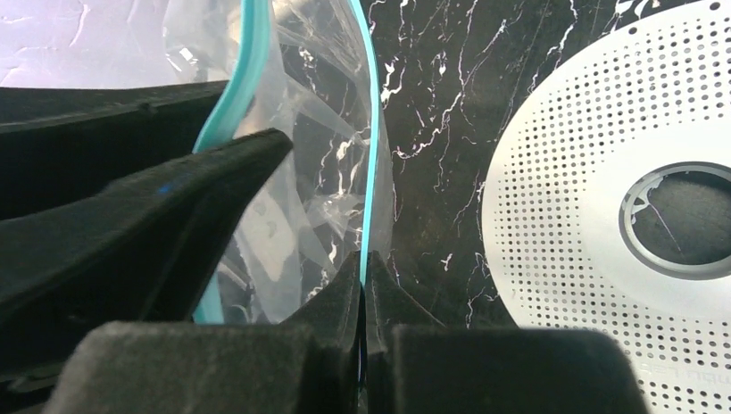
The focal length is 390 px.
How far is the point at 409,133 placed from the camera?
0.35 meters

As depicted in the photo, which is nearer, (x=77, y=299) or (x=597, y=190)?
(x=77, y=299)

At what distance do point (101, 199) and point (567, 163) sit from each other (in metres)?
0.21

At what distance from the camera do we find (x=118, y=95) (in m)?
0.12

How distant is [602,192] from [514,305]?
7.9 cm

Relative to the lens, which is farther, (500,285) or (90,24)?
(90,24)

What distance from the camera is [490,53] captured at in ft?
0.99

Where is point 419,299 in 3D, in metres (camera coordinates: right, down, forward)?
(0.048, 0.082, 0.344)

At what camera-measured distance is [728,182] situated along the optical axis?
207 millimetres

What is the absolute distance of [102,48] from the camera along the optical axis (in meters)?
0.54

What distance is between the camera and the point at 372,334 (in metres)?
0.07

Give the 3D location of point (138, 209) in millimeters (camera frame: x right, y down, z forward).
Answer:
(-55, 1, 94)

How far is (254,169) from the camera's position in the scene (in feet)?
0.41

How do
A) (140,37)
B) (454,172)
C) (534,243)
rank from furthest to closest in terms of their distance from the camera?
(140,37)
(454,172)
(534,243)

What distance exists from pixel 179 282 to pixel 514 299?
0.593 feet

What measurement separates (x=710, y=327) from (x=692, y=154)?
0.08 meters

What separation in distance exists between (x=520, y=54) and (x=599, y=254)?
165 mm

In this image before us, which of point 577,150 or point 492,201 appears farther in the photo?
point 492,201

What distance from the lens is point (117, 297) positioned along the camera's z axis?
0.10 metres

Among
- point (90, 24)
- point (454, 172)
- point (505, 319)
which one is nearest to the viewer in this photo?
point (505, 319)

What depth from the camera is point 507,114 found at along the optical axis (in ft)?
0.96

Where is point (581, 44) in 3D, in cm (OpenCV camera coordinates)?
(14.7, -11.1, 26.0)

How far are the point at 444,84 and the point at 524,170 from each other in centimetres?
13.7
